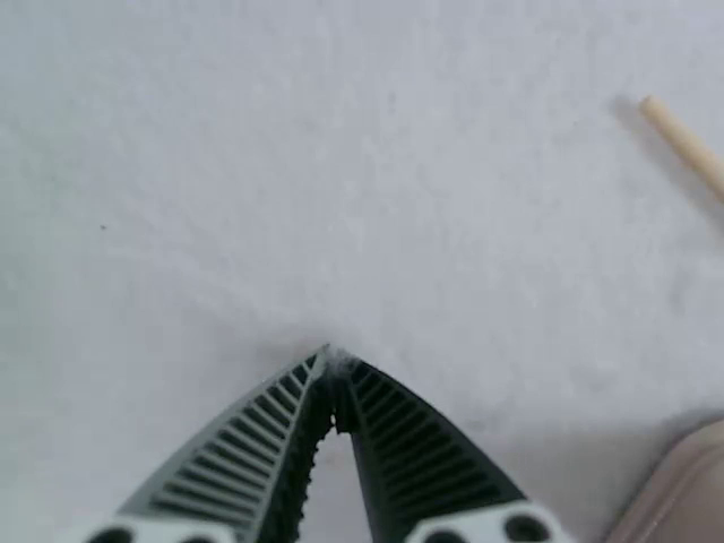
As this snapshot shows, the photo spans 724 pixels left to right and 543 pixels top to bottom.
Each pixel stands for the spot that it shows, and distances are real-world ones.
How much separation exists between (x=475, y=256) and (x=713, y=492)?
87mm

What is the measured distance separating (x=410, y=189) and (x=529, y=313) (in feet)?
0.157

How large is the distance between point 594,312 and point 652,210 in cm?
3.0

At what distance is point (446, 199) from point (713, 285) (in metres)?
0.076

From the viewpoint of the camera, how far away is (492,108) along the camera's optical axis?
121mm

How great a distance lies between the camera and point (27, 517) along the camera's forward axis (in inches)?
6.40

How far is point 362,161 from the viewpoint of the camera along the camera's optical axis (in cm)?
12.4

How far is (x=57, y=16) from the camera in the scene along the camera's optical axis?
0.112 m

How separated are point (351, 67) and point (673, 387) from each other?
0.414 ft

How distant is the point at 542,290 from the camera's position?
0.136m

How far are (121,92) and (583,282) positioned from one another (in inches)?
4.83

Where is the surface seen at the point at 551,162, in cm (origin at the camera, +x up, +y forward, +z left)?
(2.5, 12.5, -4.9)

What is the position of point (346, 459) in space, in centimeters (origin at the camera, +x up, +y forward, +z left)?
(-5.8, 15.3, 0.1)

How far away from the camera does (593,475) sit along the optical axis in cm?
15.9

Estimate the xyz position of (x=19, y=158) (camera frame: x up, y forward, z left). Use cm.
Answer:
(2.5, 12.1, 7.7)

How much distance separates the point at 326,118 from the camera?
120mm

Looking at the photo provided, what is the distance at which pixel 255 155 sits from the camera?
0.123 m

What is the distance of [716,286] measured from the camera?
0.137 meters
